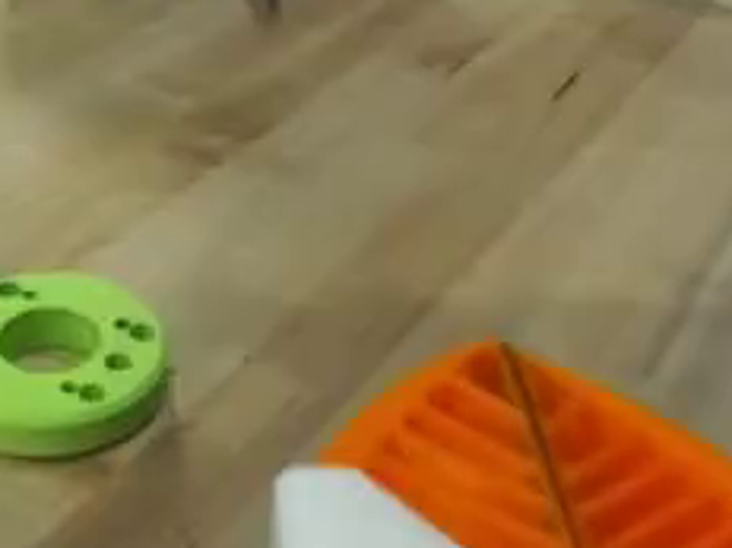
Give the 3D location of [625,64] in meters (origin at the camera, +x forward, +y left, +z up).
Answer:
(0.728, -0.154, 0.125)

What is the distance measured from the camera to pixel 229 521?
14.89 inches

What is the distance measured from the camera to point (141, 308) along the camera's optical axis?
1.412 ft

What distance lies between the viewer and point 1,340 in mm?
413

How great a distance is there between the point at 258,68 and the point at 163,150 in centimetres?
11.2

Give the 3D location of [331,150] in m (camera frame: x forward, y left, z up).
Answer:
(0.598, 0.019, 0.063)

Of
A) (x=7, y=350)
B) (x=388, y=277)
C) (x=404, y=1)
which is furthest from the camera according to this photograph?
(x=404, y=1)

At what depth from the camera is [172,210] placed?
0.53m

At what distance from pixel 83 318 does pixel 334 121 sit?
0.24m

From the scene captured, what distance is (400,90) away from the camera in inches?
26.11

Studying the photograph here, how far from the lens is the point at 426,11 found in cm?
76.4

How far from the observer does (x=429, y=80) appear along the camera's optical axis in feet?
2.23

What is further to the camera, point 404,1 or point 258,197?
point 404,1

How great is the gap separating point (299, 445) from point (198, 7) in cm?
39.7

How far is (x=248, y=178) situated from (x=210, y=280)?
89 millimetres

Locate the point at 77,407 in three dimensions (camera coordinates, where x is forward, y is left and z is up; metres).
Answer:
(0.383, 0.098, -0.045)

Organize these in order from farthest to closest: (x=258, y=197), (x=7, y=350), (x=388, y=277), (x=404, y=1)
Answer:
1. (x=404, y=1)
2. (x=258, y=197)
3. (x=388, y=277)
4. (x=7, y=350)

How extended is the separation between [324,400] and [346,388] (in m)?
0.01

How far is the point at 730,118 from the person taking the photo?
68.2 centimetres

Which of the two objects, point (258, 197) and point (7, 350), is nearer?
point (7, 350)

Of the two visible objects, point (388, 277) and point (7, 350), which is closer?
point (7, 350)

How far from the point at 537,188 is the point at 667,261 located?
76 millimetres

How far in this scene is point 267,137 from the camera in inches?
23.58
